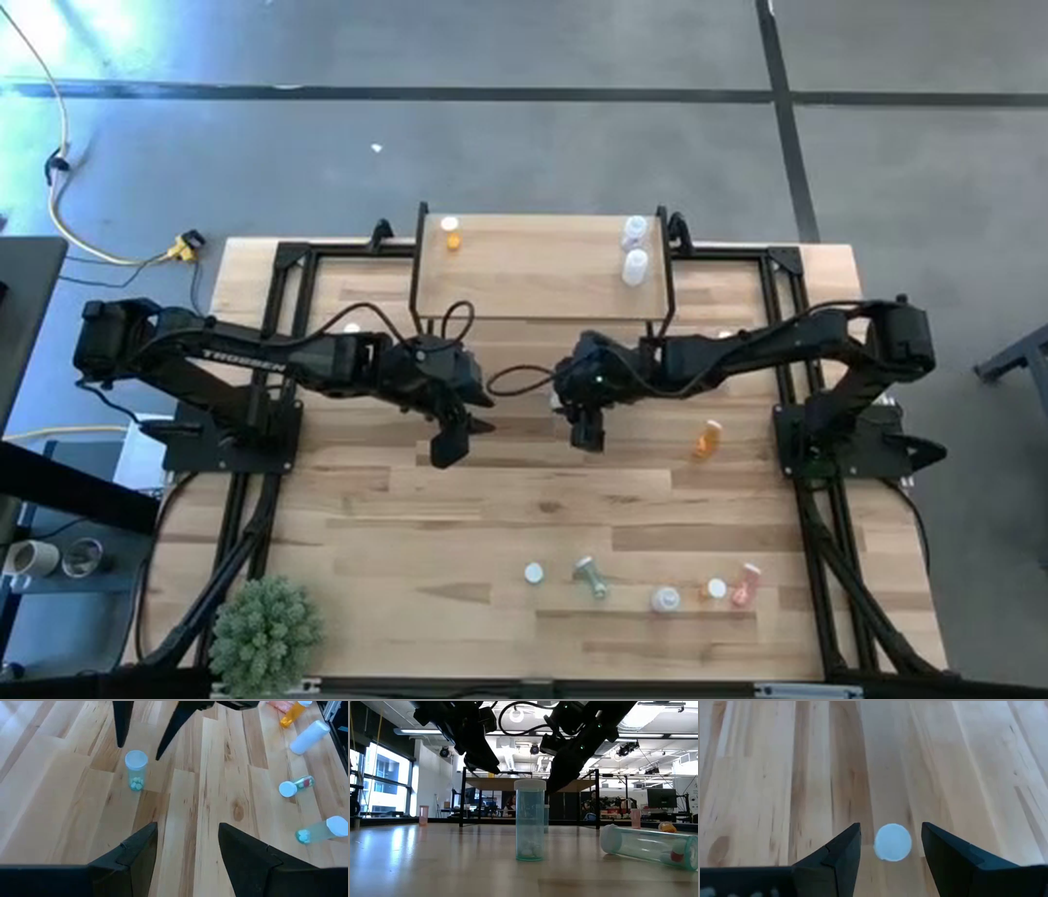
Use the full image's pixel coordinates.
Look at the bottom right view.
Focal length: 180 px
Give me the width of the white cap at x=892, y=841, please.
0.027 m

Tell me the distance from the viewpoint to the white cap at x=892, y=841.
0.124 m

